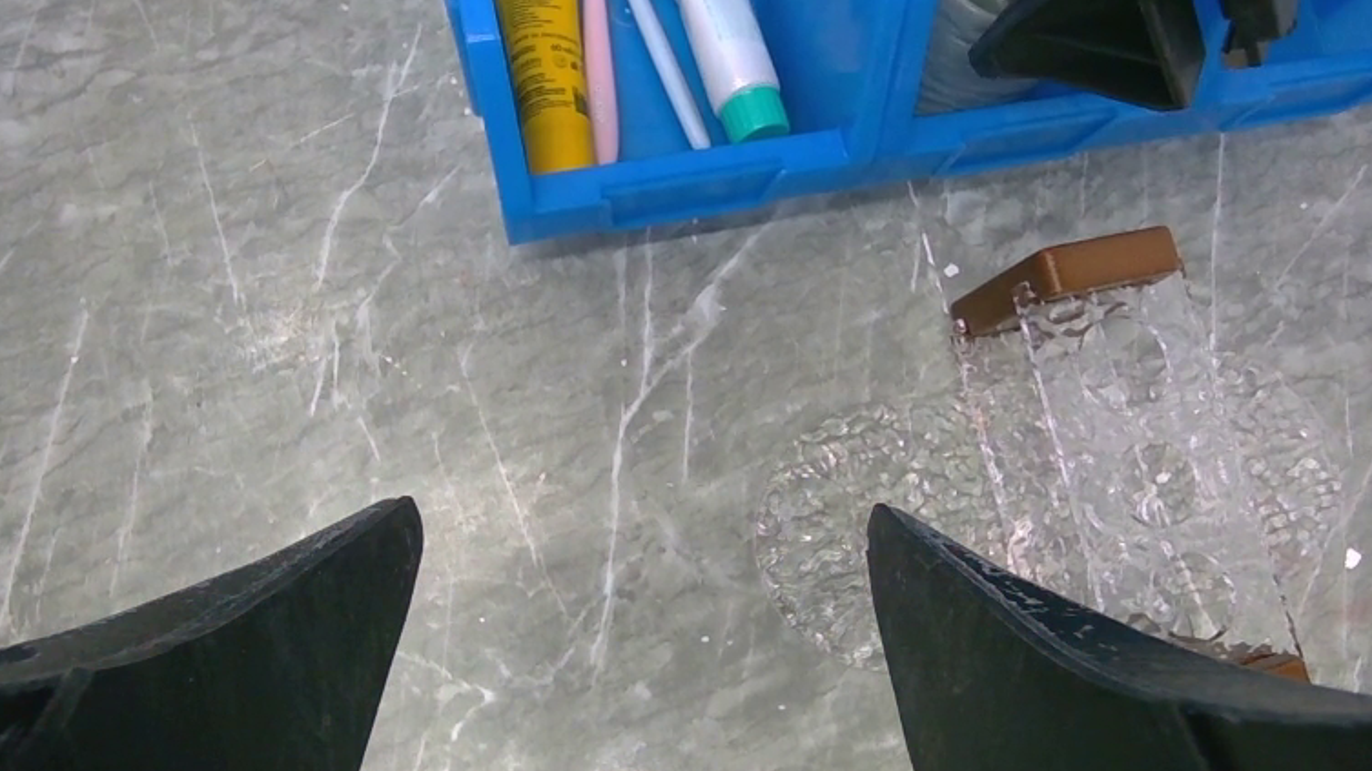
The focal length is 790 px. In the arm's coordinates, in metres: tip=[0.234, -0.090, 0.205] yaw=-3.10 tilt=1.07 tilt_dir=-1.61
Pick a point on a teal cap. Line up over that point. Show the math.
Teal cap: at (751, 117)
Going straight down, the gripper lands at: (595, 548)
Gap right in the image ~ 0.062 m
Gap up in the image ~ 0.184 m
Image right, in the arm's axes = (cos(yaw), sin(yaw)) = (cos(-3.10), sin(-3.10)) = (-0.999, -0.042)
Image up, in the arm's axes = (-sin(yaw), cos(yaw)) = (0.042, -0.999)
Move = gap right * image right + gap up * image up = 0.062 * (-0.999, -0.042) + 0.184 * (0.042, -0.999) = (-0.054, -0.186) m
Target = tip + move = (0.234, -0.090) + (-0.054, -0.186) = (0.180, -0.276) m
Length of the move = sqrt((-0.054)**2 + (-0.186)**2) = 0.194 m
Lined up to begin with (within 0.02 m)? 0.194 >= 0.02, so no
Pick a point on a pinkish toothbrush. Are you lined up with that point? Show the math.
Pinkish toothbrush: at (607, 102)
Going straight down, the gripper lands at: (595, 548)
Gap right in the image ~ 0.000 m
Gap up in the image ~ 0.198 m
Image right, in the arm's axes = (cos(yaw), sin(yaw)) = (cos(-3.10), sin(-3.10)) = (-0.999, -0.042)
Image up, in the arm's axes = (-sin(yaw), cos(yaw)) = (0.042, -0.999)
Move = gap right * image right + gap up * image up = 0.000 * (-0.999, -0.042) + 0.198 * (0.042, -0.999) = (0.008, -0.198) m
Target = tip + move = (0.234, -0.090) + (0.008, -0.198) = (0.242, -0.288) m
Length of the move = sqrt(0.008**2 + (-0.198)**2) = 0.198 m
Lined up (within 0.02 m)? 0.198 >= 0.02, so no
